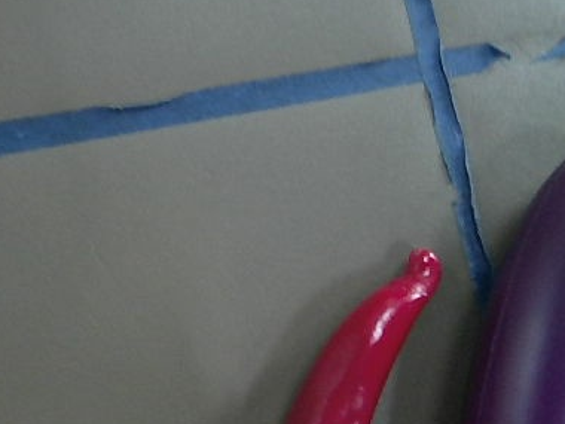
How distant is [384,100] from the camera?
232 millimetres

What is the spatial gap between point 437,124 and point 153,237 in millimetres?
102

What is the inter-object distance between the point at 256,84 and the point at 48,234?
7.9 cm

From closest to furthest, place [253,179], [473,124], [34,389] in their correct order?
1. [34,389]
2. [253,179]
3. [473,124]

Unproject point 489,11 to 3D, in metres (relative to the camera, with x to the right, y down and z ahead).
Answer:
(0.072, -0.070, 0.247)

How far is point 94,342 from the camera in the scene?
0.651ft

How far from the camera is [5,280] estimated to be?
0.635ft

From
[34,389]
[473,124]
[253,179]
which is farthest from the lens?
[473,124]

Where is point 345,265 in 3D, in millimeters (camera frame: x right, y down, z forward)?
(20, 17, 222)

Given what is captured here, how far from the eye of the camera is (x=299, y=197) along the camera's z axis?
0.220m

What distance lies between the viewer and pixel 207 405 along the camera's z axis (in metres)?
0.205

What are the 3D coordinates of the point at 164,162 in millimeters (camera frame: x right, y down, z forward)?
(-36, -15, 210)

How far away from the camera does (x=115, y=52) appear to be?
20.9 cm

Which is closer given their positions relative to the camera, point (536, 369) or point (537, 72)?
point (536, 369)

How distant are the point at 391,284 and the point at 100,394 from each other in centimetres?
9.4

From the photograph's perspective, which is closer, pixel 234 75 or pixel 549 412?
pixel 549 412

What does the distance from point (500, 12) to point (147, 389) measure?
0.571 ft

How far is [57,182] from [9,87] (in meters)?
0.031

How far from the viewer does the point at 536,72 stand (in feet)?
0.816

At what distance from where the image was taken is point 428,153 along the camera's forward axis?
9.21 inches

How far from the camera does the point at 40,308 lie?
0.195 metres
